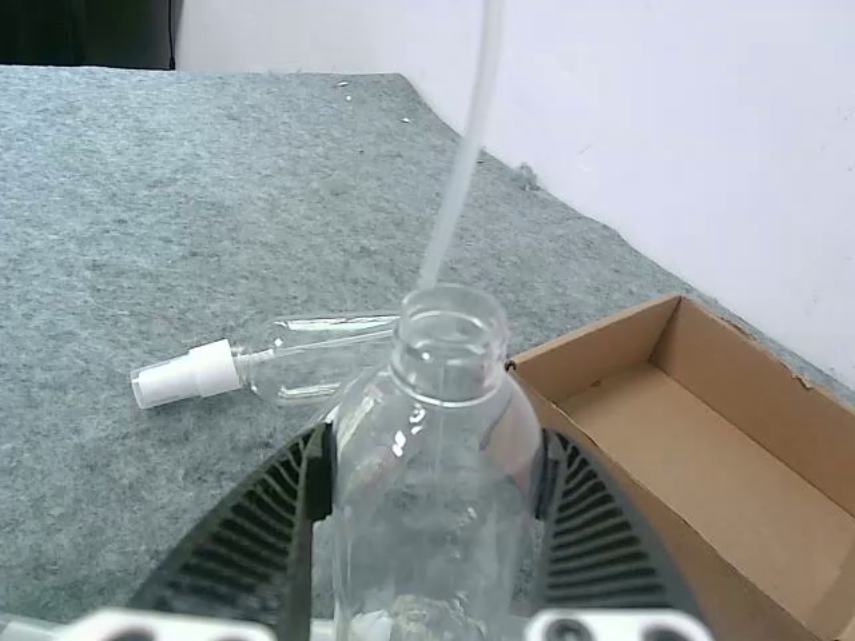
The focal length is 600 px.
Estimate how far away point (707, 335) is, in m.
0.359
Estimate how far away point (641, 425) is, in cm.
33.9
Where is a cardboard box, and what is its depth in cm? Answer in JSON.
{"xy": [728, 450], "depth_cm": 34.0}
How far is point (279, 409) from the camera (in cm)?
28.3
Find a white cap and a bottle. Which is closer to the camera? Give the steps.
White cap: at (203, 373), depth: about 26.5 cm
Bottle: at (437, 433), depth: about 11.7 cm
Compare the depths: 11.7 < 26.5
Closer: bottle
